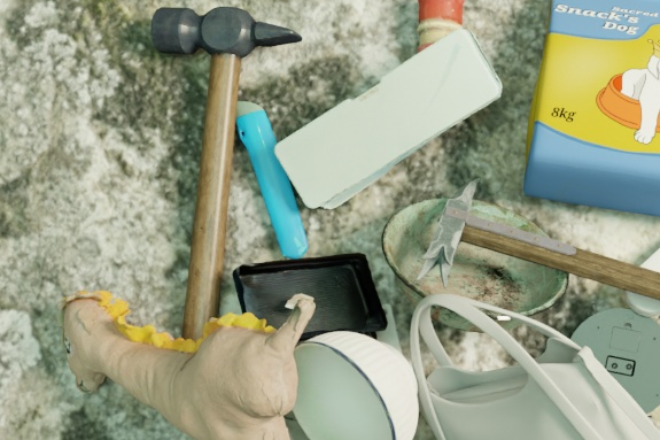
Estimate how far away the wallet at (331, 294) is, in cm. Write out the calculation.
Edges: (240, 306), (377, 292)
Physical size parallel to the image plane ≈ 11.6 cm
Size in the image = sqrt((377 - 240)^2 + (306 - 292)^2) = 138 px
Focal length ≈ 1050 px
Depth = focal length * physical size / size in the image = 1050 * 11.6 / 138 = 88.3 cm
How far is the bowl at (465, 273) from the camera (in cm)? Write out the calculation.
Edges: (393, 273), (566, 273)
Physical size parallel to the image plane ≈ 14.4 cm
Size in the image = 566 - 393 = 173 px
Depth = focal length * physical size / size in the image = 1050 * 14.4 / 173 = 87.4 cm
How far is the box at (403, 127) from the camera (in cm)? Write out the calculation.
Edges: (293, 187), (488, 59)
Physical size parallel to the image plane ≈ 19.8 cm
Size in the image = sqrt((488 - 293)^2 + (187 - 59)^2) = 233 px
Depth = focal length * physical size / size in the image = 1050 * 19.8 / 233 = 89.2 cm
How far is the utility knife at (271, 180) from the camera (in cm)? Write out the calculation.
Edges: (244, 101), (301, 257)
Physical size parallel to the image plane ≈ 14.6 cm
Size in the image = sqrt((301 - 244)^2 + (257 - 101)^2) = 166 px
Depth = focal length * physical size / size in the image = 1050 * 14.6 / 166 = 92.3 cm
